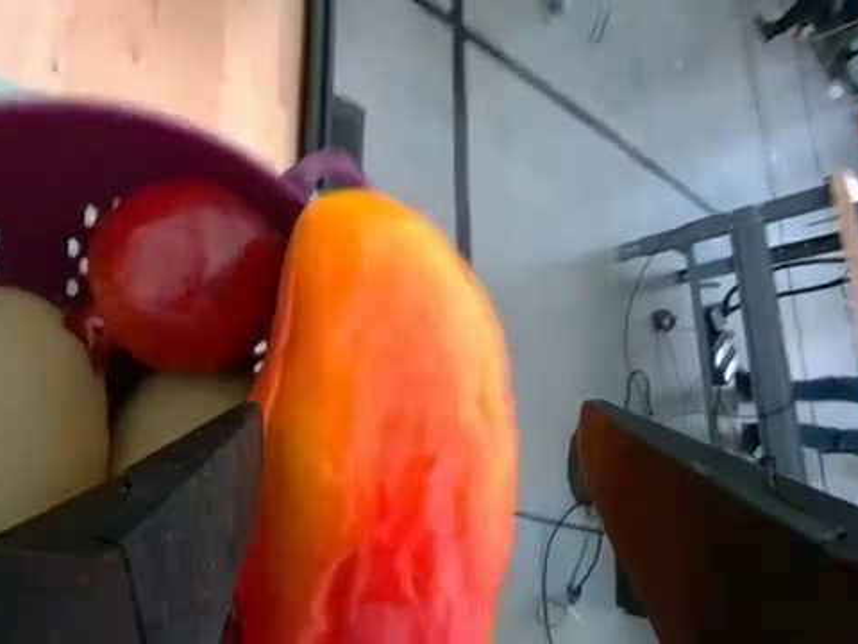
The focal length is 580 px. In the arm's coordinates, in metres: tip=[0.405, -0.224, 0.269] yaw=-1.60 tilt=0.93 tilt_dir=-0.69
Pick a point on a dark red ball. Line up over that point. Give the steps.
Dark red ball: pixel (176, 271)
Spot straight below the gripper: (415, 427)
Gap right in the picture ≈ -0.035 m
Gap up in the picture ≈ 0.036 m
Picture right, in the arm's axes = (cos(yaw), sin(yaw)) = (cos(-1.60), sin(-1.60)) = (-0.029, -1.000)
Picture up, in the arm's axes = (-sin(yaw), cos(yaw)) = (1.000, -0.029)
Move = gap right · picture right + gap up · picture up = -0.035 · (-0.029, -1.000) + 0.036 · (1.000, -0.029) = (0.037, 0.034) m
New position = tip + move = (0.405, -0.224) + (0.037, 0.034) = (0.442, -0.190) m
Length of the move = √(0.037² + 0.034²) = 0.050 m
Lined up to begin with (within 0.02 m)? 0.050 ≥ 0.02, so no
